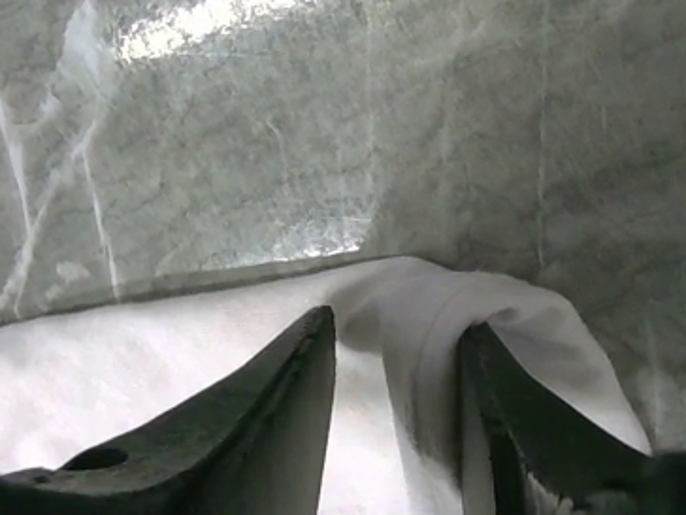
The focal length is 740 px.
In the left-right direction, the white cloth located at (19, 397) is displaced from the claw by 4 in left.
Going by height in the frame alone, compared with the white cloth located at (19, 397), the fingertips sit higher.
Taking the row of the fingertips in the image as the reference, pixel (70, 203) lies above it.
